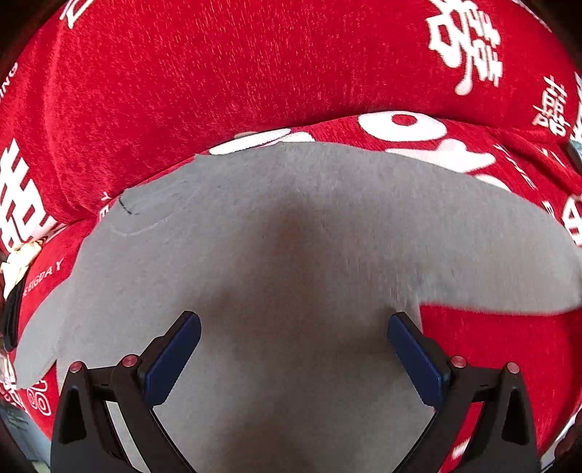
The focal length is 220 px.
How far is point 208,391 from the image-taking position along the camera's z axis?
12.0cm

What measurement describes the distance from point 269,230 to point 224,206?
2.18 inches

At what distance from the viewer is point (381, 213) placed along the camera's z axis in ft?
0.53

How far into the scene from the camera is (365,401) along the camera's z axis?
104 mm

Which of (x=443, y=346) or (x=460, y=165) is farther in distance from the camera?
(x=460, y=165)

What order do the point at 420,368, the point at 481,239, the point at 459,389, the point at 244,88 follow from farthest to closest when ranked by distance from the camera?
the point at 244,88 > the point at 481,239 > the point at 420,368 > the point at 459,389

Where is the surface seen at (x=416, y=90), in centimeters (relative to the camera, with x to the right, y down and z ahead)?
(15.1, -19.3, 19.3)

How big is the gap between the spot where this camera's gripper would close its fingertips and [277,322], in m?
0.02

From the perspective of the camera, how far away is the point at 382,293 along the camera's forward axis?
13.1 centimetres

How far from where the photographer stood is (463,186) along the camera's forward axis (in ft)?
0.53

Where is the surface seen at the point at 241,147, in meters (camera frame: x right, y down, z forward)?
(-0.061, -0.120, 0.246)

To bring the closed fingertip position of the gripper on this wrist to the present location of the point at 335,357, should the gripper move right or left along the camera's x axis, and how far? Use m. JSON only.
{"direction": "right", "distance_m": 0.025}

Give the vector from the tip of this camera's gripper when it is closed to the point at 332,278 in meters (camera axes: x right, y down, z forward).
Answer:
(0.026, -0.015, 0.014)

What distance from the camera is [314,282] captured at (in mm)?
146

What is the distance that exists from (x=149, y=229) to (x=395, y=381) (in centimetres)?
25.7

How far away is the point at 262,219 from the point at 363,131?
0.505ft

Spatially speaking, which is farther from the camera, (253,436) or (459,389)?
(253,436)

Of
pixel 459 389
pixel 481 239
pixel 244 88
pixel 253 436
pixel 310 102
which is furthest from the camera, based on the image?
pixel 310 102

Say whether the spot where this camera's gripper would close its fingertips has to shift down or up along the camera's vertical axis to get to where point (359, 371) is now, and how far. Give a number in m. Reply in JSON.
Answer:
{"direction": "down", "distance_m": 0.037}

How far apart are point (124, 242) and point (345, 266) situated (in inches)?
9.45

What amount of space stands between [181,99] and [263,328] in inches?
9.08

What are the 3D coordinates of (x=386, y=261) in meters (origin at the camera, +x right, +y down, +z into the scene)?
(0.062, 0.009, 0.142)

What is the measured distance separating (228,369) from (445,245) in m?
0.17

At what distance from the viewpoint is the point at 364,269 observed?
0.14 m

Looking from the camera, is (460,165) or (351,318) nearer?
(351,318)

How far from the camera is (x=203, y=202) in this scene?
0.20 metres

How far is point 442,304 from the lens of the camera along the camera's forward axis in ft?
0.41
